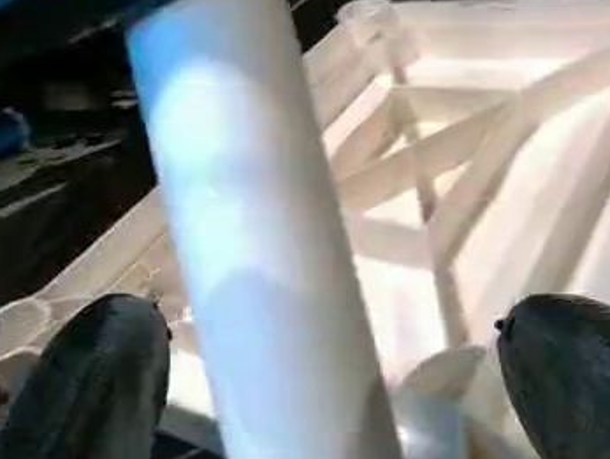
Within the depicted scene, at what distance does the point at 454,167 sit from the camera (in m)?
0.446

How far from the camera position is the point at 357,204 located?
0.426 m

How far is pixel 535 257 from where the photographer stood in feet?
1.162

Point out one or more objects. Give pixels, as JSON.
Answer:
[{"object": "leg", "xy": [273, 335]}]

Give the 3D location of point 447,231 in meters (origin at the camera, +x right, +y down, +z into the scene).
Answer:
(0.077, 0.001, 0.379)

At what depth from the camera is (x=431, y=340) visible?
31.3 cm

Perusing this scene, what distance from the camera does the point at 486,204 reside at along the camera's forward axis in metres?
0.402

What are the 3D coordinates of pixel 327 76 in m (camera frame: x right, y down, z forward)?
(0.018, -0.124, 0.572)

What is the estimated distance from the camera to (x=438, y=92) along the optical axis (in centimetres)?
51.2

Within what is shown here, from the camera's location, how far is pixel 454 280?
35.6 cm

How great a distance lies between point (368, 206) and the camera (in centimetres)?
42.7
